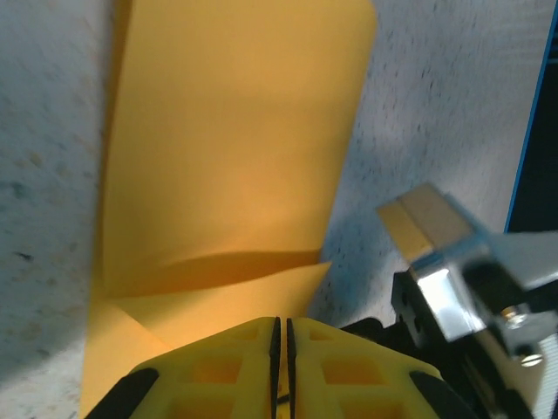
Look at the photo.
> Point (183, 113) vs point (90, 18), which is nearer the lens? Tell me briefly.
Looking at point (183, 113) and point (90, 18), what sits nearer the lens is point (90, 18).
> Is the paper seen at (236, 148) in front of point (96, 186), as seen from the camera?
no
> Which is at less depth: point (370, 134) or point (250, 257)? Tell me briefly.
Of the two, point (370, 134) and point (250, 257), the one nearest the camera is point (250, 257).
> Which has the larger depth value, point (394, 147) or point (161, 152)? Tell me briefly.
Ranking point (394, 147) and point (161, 152) by depth, the farther comes out as point (394, 147).
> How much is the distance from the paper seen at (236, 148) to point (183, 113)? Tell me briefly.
Measured in 3D, the distance from the paper seen at (236, 148) to point (183, 113) is 22 mm.
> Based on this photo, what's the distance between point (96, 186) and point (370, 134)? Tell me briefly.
From point (96, 186) to point (370, 134) it is 134 mm.
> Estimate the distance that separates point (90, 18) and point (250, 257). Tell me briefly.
Between point (90, 18) and point (250, 257), the distance is 88 mm.
